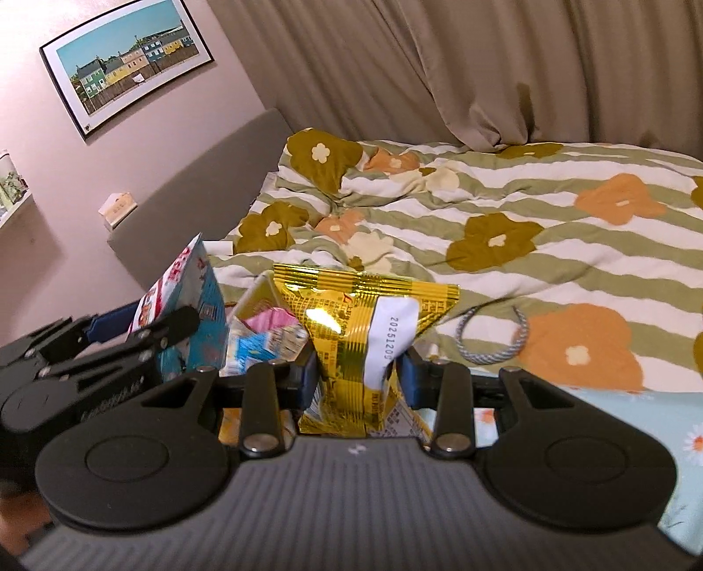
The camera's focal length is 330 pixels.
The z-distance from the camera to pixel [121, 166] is 103.8 cm.
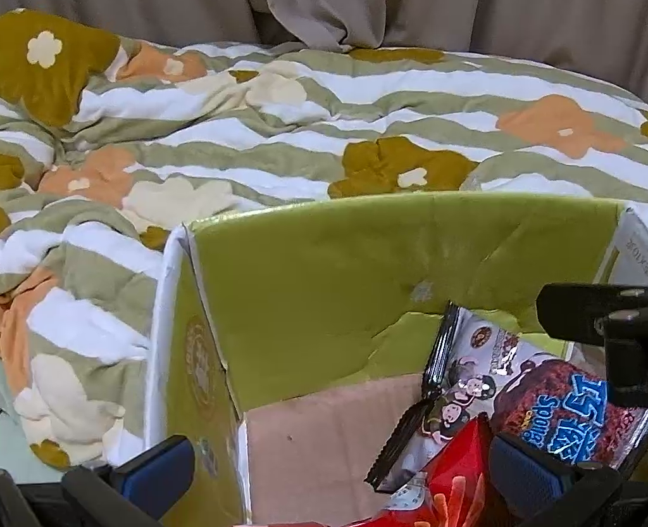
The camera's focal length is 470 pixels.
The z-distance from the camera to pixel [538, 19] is 111.7 cm.
